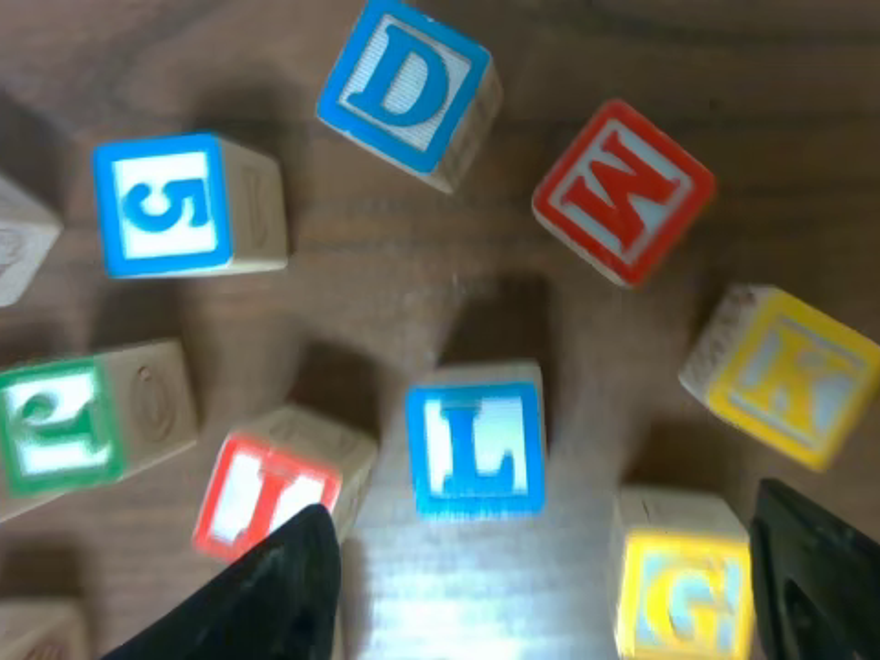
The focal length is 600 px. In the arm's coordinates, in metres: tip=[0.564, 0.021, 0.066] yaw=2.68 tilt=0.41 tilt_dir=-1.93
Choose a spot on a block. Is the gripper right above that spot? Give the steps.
Block: pixel (783, 369)
Where the gripper would land: (535, 477)
Offset right in the picture ≈ 0.055 m
Offset up in the picture ≈ 0.025 m
Picture right, in the arm's axes = (cos(yaw), sin(yaw)) = (cos(2.68), sin(2.68)) = (-0.895, 0.445)
Picture up, in the arm's axes = (-sin(yaw), cos(yaw)) = (-0.445, -0.895)
Move = offset right × picture right + offset up × picture up = 0.055 × (-0.895, 0.445) + 0.025 × (-0.445, -0.895) = (-0.060, 0.002) m
Target = tip + move = (0.564, 0.021) + (-0.060, 0.002) = (0.504, 0.023) m
Distance to move = √((-0.060)² + 0.002²) = 0.060 m
Lined up (within 0.02 m)? 0.060 ≥ 0.02, so no
